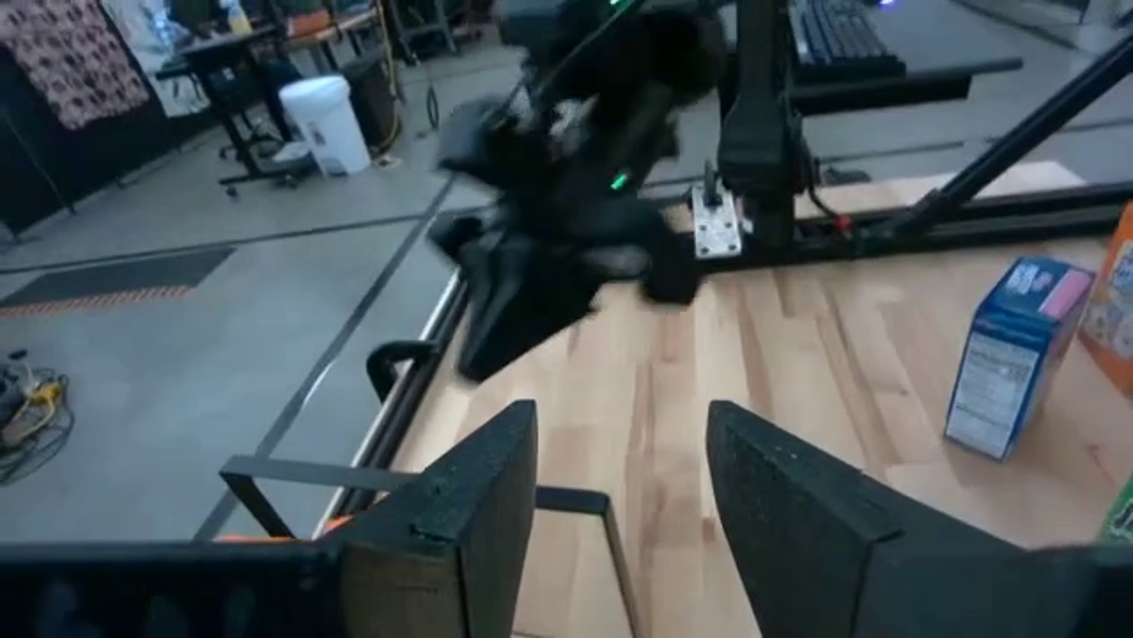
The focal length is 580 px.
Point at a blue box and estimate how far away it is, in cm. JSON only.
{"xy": [1024, 321], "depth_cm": 33.8}
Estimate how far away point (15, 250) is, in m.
4.030
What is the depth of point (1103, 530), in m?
0.309
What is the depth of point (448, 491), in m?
0.069
